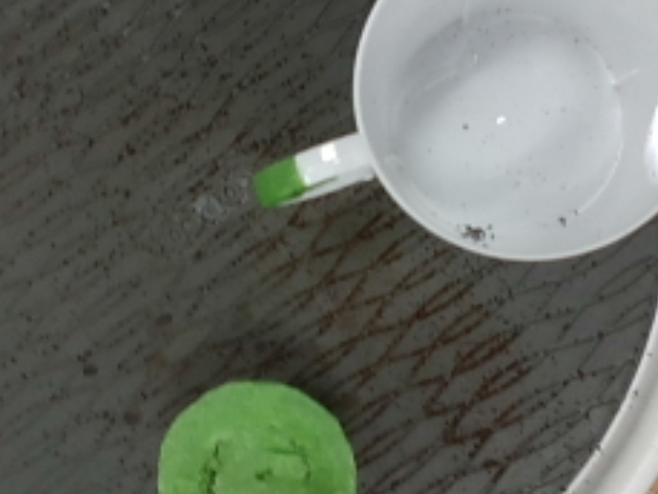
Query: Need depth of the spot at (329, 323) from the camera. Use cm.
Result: ~26.7cm
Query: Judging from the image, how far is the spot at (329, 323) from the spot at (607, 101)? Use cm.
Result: ~10.2cm
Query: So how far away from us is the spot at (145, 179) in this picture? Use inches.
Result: ~10.6in
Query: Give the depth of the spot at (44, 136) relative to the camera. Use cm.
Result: ~27.2cm
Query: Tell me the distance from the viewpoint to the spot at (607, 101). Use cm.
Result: ~24.3cm
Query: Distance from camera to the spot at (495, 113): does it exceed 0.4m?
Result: no
